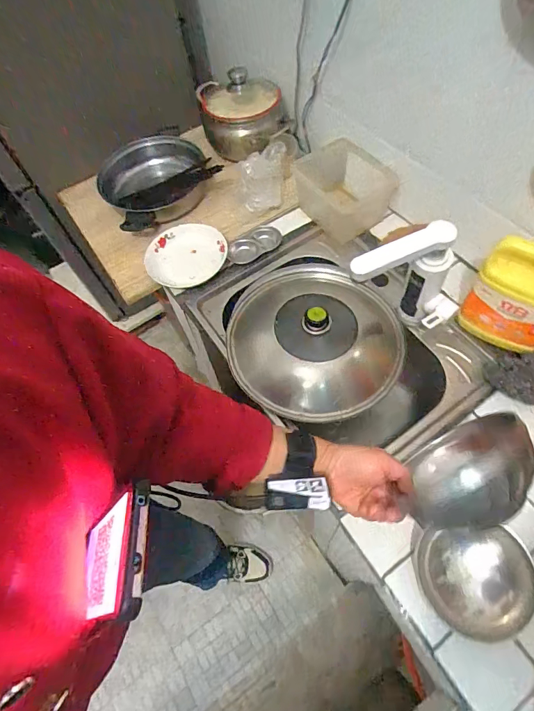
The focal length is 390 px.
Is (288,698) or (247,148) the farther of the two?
(288,698)

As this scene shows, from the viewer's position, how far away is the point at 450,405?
712 millimetres

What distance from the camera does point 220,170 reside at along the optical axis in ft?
3.003

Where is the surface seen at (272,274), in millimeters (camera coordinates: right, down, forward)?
(12, -183, 880)

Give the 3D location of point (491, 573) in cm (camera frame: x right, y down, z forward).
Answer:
(29.7, 28.8, 51.9)

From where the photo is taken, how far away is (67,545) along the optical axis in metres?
0.242

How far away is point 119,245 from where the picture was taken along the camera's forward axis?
93.4 cm

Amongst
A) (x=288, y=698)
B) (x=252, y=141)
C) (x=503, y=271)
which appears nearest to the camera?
(x=503, y=271)

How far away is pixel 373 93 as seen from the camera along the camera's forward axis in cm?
110.1

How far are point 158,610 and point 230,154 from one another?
131.9 centimetres

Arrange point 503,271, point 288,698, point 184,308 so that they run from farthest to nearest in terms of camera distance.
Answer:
point 288,698
point 184,308
point 503,271

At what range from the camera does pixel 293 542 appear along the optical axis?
4.242ft

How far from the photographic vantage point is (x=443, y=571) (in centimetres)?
56.5

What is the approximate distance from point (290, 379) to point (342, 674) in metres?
0.897

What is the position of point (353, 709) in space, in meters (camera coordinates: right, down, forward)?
(0.222, 0.904, 1.015)

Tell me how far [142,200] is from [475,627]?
1.096 m

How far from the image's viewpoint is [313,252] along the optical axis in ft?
3.002

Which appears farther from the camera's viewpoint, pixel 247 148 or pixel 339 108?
pixel 339 108

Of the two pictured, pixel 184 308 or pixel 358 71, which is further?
pixel 358 71

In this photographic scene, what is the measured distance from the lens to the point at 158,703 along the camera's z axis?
113.1 centimetres

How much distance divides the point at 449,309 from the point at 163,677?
127.3 cm

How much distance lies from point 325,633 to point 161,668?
1.600 ft

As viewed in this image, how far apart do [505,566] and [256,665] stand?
3.133 ft
